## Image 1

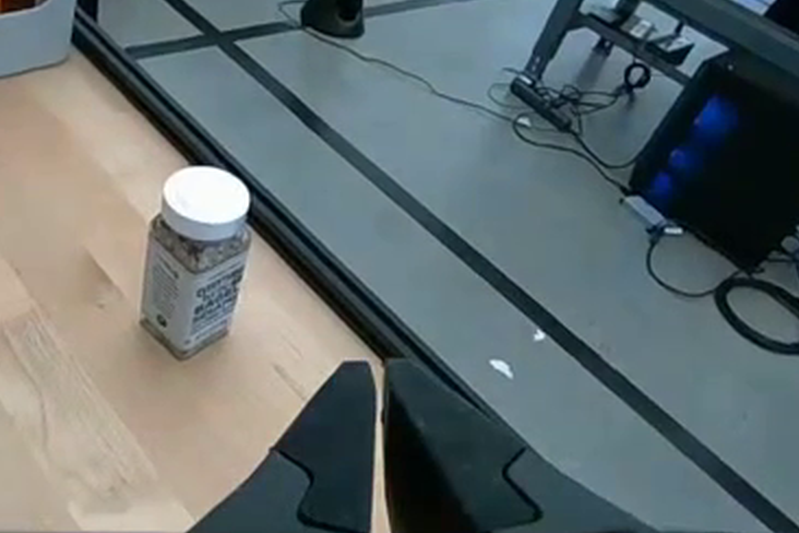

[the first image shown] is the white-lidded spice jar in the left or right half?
left
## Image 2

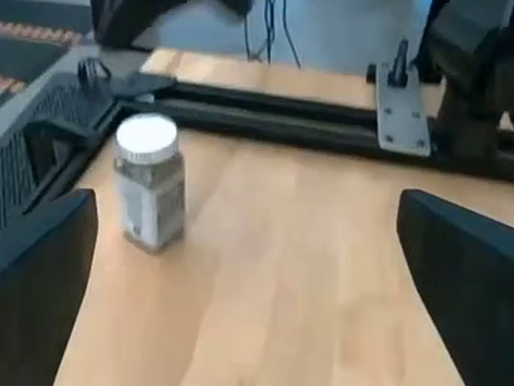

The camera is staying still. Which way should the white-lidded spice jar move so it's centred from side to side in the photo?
right
